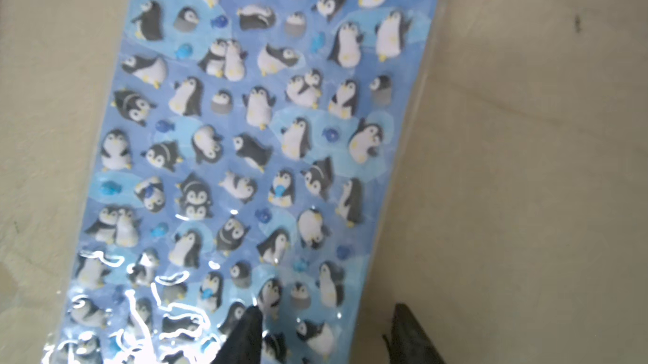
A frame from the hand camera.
(1) Tell me whether the blue penguin sheet at <260, 90> is left or right of the end effector.
Solution: Left
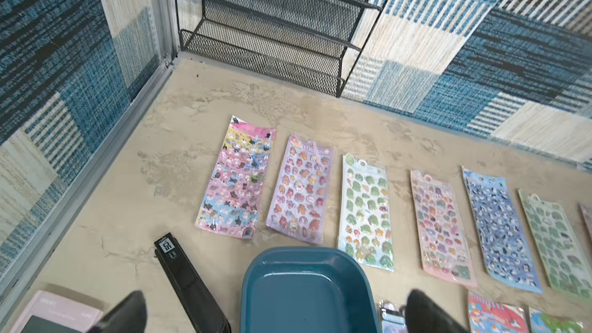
(2) Tell me whether the black stapler at <195, 298> is left or right of the end effector.
Solution: Left
